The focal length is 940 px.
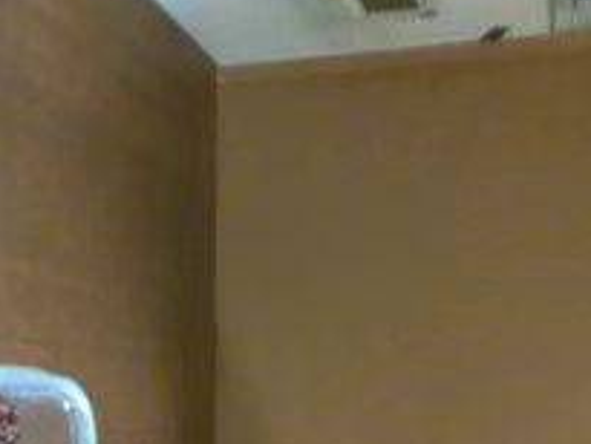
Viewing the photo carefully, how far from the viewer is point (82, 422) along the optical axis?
58.6 centimetres

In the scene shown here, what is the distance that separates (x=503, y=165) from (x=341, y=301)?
0.22 metres

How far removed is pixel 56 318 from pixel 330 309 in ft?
1.09

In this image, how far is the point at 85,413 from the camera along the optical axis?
1.919 feet

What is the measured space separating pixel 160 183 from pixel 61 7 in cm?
19.8

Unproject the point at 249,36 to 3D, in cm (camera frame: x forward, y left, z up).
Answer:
(98.9, 4.2, 18.8)

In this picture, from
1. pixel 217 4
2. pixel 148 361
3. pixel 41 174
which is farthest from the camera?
pixel 217 4

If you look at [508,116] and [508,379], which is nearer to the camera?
[508,379]

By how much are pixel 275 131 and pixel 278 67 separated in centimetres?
7.2

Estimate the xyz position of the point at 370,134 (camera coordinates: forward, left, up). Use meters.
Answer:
(1.001, -0.082, 0.092)

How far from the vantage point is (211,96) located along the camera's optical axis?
41.13 inches

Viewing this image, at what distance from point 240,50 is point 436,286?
12.89 inches

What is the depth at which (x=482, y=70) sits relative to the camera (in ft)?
3.21

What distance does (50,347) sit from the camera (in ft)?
2.29

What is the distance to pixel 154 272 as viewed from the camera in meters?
0.88

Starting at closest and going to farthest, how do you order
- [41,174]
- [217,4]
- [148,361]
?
[41,174] → [148,361] → [217,4]

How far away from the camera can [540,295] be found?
2.977 ft

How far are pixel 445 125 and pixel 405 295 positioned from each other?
184 millimetres

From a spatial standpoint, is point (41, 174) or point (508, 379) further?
point (508, 379)

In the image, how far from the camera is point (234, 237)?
1017mm

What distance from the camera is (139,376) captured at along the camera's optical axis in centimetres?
82.8

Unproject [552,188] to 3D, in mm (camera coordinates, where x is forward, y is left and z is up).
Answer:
(929, -261, 34)
